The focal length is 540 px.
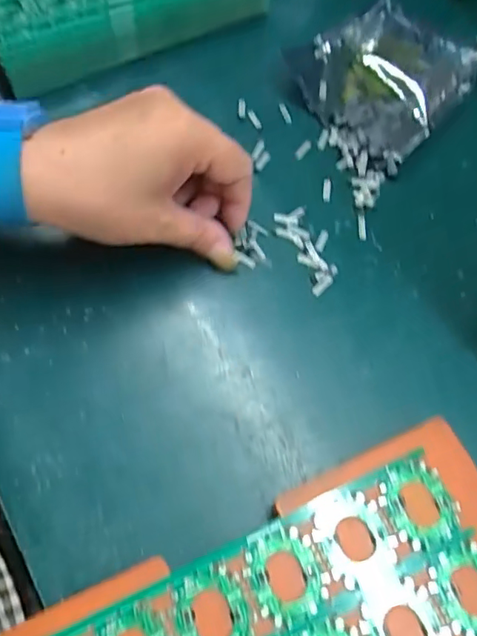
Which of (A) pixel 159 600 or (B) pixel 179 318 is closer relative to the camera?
(A) pixel 159 600

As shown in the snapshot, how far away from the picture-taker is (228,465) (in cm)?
25.8

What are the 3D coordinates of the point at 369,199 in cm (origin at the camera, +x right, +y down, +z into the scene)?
(8.2, -7.4, 34.0)

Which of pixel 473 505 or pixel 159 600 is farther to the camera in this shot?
pixel 473 505

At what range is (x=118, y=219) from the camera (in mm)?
264

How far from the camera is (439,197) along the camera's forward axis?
346 millimetres

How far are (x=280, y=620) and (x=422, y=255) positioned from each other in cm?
21.5

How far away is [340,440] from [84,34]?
30.8cm

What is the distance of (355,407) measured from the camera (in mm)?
280

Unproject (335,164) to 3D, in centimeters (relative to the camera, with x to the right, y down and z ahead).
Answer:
(6.2, -9.9, 35.3)

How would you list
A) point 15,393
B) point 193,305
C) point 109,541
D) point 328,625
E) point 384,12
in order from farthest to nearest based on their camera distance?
point 384,12 > point 193,305 > point 15,393 > point 109,541 > point 328,625

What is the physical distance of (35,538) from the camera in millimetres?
238

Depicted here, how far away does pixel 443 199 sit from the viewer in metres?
0.34

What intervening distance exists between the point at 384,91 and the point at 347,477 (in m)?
0.27

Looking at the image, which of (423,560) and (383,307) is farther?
(383,307)

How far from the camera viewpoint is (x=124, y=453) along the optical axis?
0.26 metres

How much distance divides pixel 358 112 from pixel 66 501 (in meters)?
0.30

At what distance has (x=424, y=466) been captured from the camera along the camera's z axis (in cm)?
24.6

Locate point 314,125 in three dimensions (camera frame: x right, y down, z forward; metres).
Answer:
(0.051, -0.129, 0.369)

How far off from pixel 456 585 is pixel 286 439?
0.10 meters

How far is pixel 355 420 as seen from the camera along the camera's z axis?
27.7 cm

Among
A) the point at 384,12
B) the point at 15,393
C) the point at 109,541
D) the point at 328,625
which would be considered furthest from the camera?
the point at 384,12

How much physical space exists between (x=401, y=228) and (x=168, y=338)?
0.16 meters
